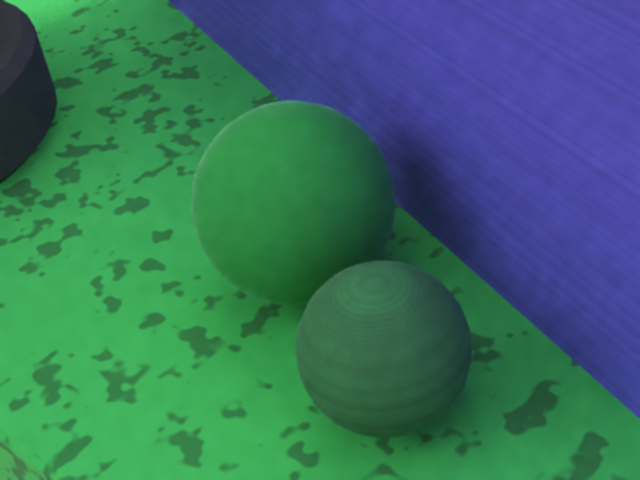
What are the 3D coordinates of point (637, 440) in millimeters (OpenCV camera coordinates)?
(76, 48, 270)

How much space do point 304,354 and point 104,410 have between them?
0.224 ft

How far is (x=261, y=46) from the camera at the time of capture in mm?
410

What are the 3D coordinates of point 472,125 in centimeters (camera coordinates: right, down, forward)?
(3.9, -2.9, 29.0)

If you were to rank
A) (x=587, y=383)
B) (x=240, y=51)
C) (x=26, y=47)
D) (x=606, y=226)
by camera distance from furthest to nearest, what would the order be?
(x=240, y=51) → (x=26, y=47) → (x=587, y=383) → (x=606, y=226)

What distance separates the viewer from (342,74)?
353mm

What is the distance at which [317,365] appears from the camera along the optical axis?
0.262 meters

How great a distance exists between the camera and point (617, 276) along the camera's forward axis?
0.257 meters

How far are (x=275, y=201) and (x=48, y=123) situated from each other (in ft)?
0.521

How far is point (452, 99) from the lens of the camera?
0.965 ft

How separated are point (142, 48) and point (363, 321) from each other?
24.3 centimetres

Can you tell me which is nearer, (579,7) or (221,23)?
(579,7)

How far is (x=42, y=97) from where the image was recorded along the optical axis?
1.351 ft

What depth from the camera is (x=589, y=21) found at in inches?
8.95

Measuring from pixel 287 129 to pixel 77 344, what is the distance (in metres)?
0.091

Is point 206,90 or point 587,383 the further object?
point 206,90

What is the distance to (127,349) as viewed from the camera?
0.322 meters

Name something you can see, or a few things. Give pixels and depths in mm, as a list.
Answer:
- ball [383,349]: 255 mm
